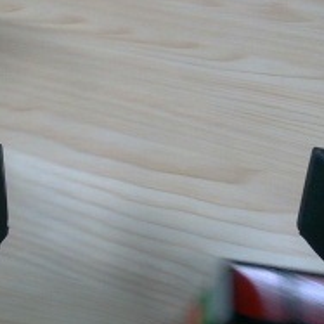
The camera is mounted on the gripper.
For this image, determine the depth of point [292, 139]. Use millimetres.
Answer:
231 mm
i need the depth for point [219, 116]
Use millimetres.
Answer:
233 mm
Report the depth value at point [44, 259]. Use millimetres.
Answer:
167 mm
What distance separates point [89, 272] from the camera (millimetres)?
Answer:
166 mm
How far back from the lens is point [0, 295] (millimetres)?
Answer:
155 mm
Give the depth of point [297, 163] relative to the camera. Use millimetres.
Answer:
221 mm
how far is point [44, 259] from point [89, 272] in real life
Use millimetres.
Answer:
21 mm
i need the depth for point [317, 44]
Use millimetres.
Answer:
290 mm
